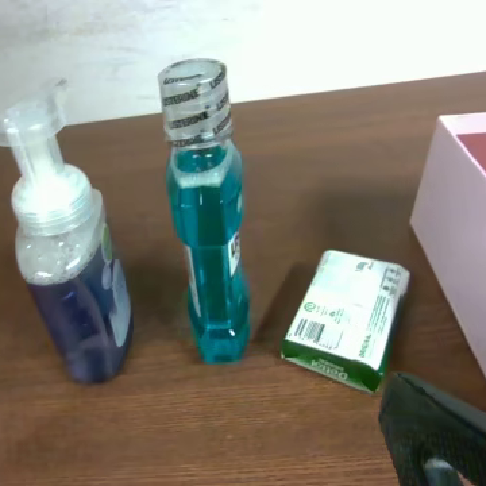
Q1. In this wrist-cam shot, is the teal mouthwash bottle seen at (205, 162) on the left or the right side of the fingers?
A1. Easy: right.

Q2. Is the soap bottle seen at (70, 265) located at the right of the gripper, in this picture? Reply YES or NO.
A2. NO

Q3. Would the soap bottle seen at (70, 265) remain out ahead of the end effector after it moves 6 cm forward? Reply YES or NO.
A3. YES

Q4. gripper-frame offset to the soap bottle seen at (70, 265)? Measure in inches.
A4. You'd move 2.1 in to the left, 1.3 in down and 4.8 in forward.

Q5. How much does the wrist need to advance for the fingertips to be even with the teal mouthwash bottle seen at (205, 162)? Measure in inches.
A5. I'd say 4.9 in.

